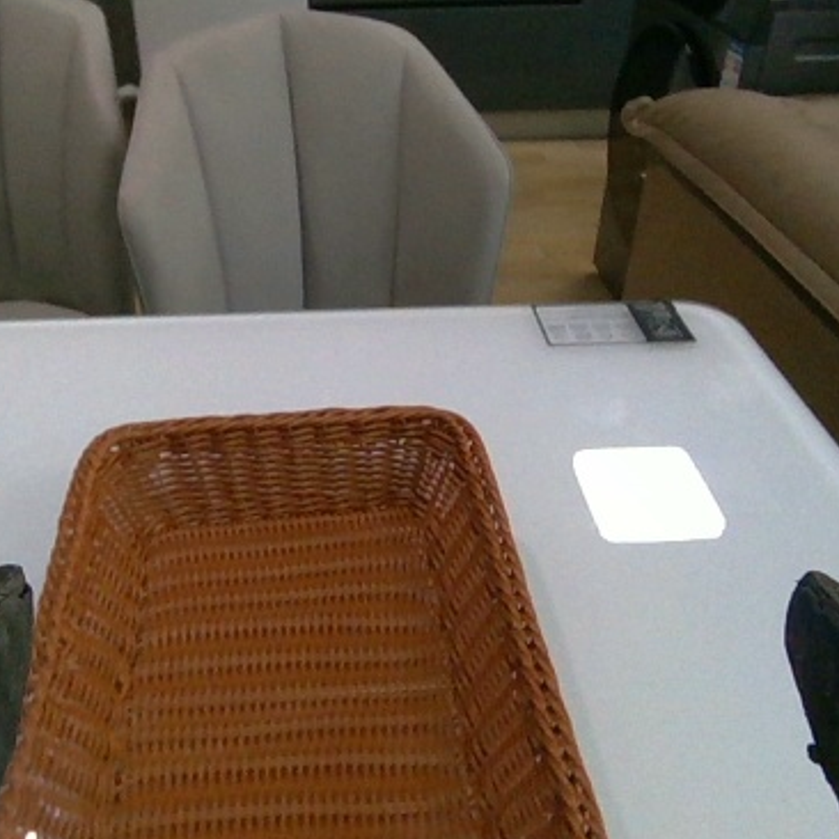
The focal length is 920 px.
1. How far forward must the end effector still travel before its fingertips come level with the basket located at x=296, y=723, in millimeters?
The basket located at x=296, y=723: 233 mm.
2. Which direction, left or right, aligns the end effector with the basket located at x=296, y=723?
Left, no doubt.
